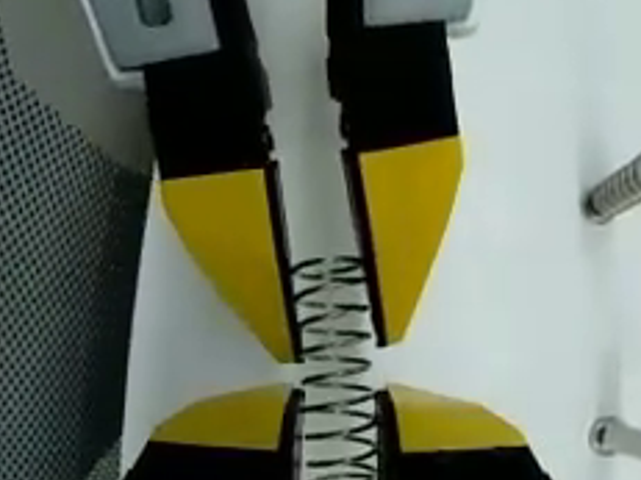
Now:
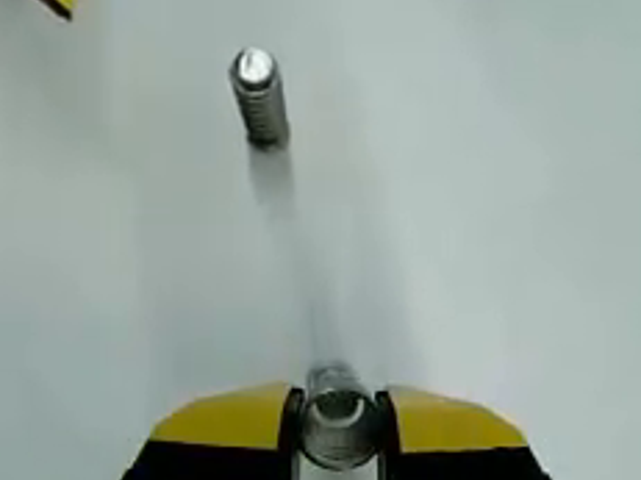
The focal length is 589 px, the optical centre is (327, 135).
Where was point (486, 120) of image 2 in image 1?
out of view
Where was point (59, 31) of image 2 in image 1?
hidden
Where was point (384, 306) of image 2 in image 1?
out of view
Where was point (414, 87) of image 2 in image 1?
out of view
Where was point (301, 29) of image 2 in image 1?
[621, 113]
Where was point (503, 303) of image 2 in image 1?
out of view
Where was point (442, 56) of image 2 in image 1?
out of view
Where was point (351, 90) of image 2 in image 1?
out of view
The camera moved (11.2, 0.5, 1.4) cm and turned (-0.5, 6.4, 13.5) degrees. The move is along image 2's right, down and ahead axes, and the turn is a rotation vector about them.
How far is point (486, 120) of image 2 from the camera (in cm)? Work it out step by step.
In image 1: out of view, so can't triangulate
Estimated depth ≈ 23.3 cm
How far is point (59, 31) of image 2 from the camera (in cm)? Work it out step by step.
In image 1: hidden, so can't triangulate
Estimated depth ≈ 24.4 cm
